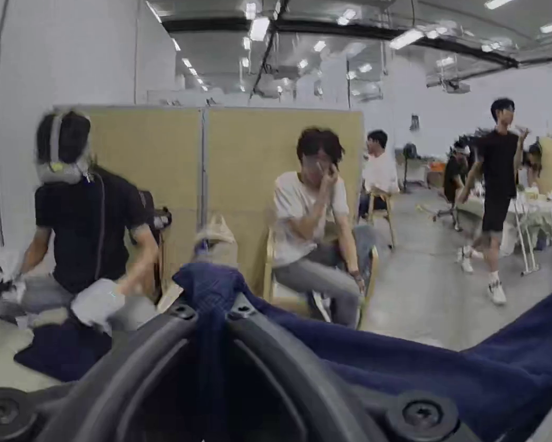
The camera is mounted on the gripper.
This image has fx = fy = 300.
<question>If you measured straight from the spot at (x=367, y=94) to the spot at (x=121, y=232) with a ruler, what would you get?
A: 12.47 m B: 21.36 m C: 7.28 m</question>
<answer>C</answer>
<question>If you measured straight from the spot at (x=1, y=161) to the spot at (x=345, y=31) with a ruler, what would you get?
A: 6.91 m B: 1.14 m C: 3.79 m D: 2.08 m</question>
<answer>A</answer>
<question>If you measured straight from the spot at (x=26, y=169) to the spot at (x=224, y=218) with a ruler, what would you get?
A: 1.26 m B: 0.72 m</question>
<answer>A</answer>
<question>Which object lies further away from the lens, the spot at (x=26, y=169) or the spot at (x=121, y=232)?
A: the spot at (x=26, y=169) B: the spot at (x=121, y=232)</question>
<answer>A</answer>
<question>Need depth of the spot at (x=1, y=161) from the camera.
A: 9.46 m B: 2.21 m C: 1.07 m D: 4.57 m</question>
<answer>C</answer>
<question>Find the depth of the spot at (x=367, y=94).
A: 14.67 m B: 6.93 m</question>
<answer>B</answer>
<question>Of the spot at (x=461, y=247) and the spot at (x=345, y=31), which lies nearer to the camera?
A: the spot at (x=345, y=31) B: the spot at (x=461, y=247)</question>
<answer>B</answer>
